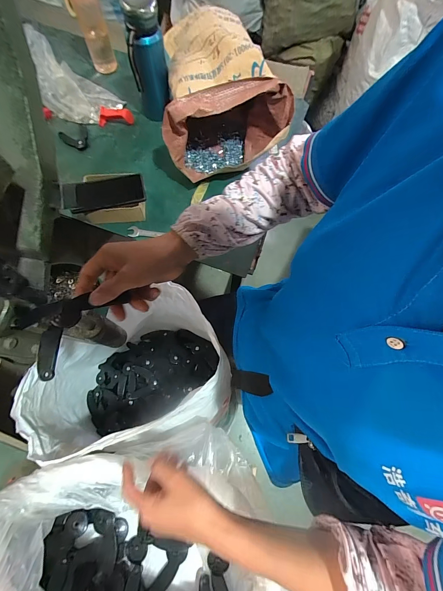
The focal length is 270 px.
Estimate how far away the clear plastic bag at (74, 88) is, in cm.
61.6
